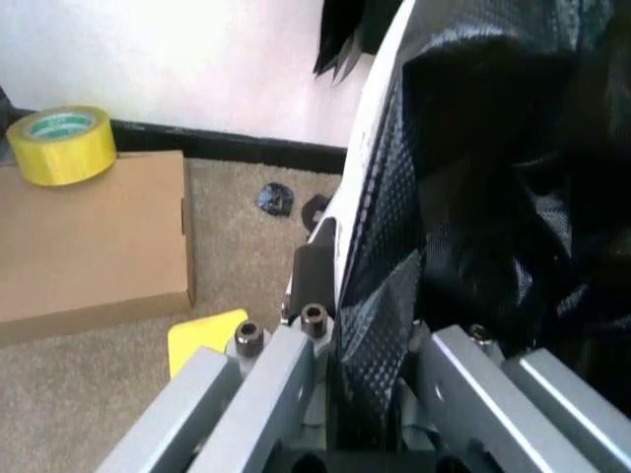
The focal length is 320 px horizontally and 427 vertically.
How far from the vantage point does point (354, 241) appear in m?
0.085

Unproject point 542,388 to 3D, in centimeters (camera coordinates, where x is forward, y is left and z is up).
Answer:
(7.3, -5.2, -2.6)

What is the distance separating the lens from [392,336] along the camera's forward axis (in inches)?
3.34

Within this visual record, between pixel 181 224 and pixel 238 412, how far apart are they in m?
0.424

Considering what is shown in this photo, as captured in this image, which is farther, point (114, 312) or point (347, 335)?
point (114, 312)

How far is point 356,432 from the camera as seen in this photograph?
0.085m

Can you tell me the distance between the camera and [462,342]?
8.1 centimetres

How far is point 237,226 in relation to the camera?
0.543m

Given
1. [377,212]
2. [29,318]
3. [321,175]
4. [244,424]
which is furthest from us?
[321,175]

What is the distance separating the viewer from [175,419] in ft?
0.219

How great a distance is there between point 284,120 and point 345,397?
0.461m

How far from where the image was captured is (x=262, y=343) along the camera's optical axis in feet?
0.300

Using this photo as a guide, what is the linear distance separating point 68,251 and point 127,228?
68 millimetres

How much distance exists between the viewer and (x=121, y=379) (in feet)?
1.336

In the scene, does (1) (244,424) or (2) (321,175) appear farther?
(2) (321,175)

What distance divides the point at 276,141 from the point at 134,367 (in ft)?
1.066

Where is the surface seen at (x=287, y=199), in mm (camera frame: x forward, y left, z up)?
(581, 48, 52)

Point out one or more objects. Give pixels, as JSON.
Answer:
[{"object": "white bin wall", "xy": [373, 138]}]
